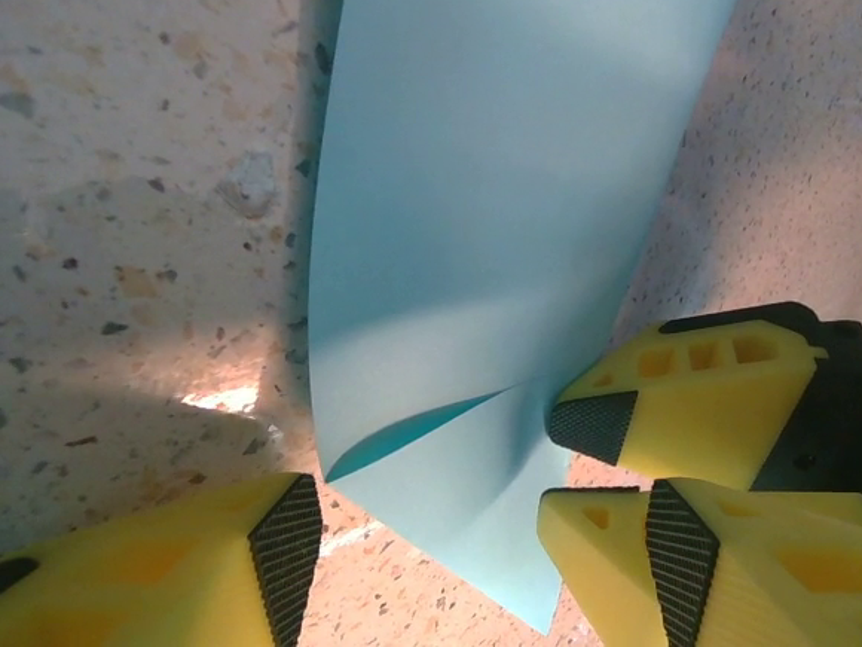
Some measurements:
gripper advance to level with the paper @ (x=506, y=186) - 1.6 inches.
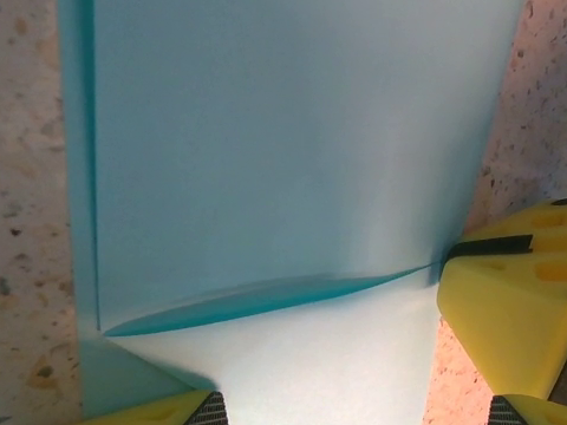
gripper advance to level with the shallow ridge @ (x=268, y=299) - 0.5 inches.
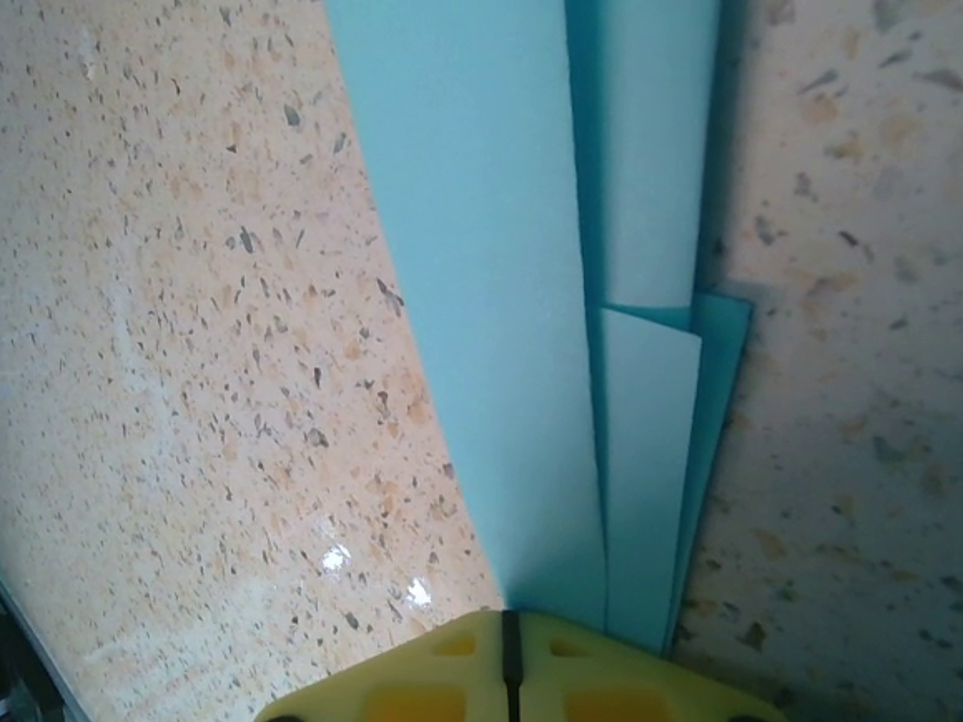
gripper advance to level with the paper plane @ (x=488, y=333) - 0.3 inches.
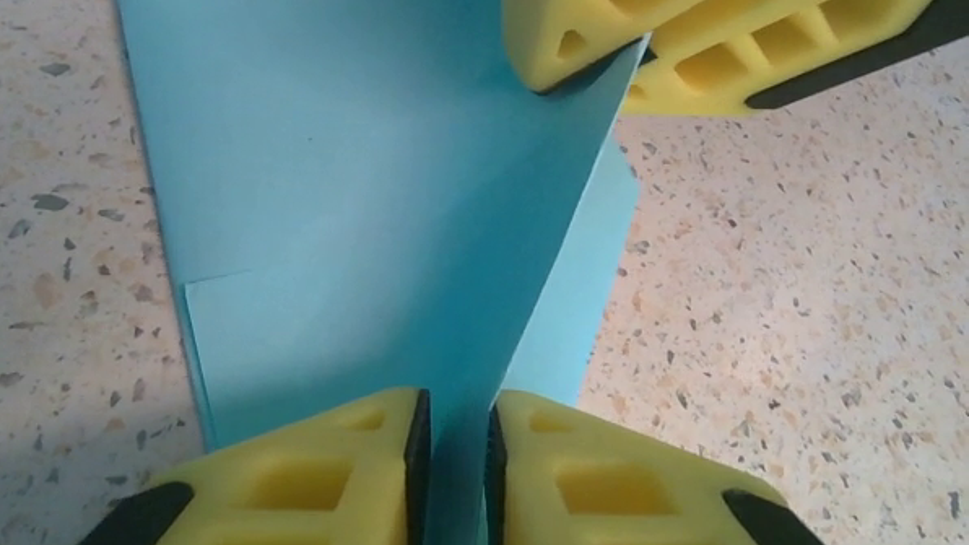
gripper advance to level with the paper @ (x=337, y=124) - 1.9 inches.
